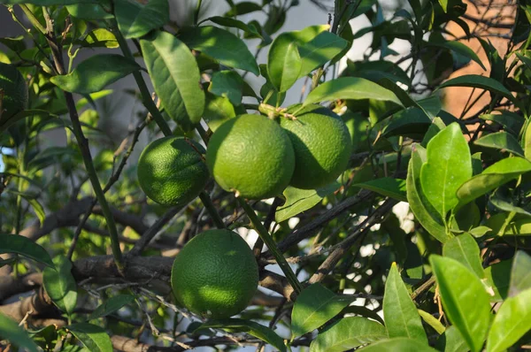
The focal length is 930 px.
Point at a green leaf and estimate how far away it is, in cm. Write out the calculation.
Pixel: (174, 78)
Opposite edges: (156, 32), (194, 124)
Size in pixels = √((194 − 156)² + (124 − 32)²) = 100 px
Physical size ≈ 6.6 cm
Depth = focal length × physical size / size in pixels = 930 × 6.6 / 100 = 61.4 cm
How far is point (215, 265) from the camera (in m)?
0.729
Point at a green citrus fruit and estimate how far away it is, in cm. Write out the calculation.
Pixel: (215, 274)
Opposite edges: (198, 313), (233, 232)
Size in pixels = √((233 − 198)² + (313 − 232)²) = 88 px
Physical size ≈ 7.0 cm
Depth = focal length × physical size / size in pixels = 930 × 7.0 / 88 = 74.0 cm
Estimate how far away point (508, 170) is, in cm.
63.1
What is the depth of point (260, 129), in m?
0.623
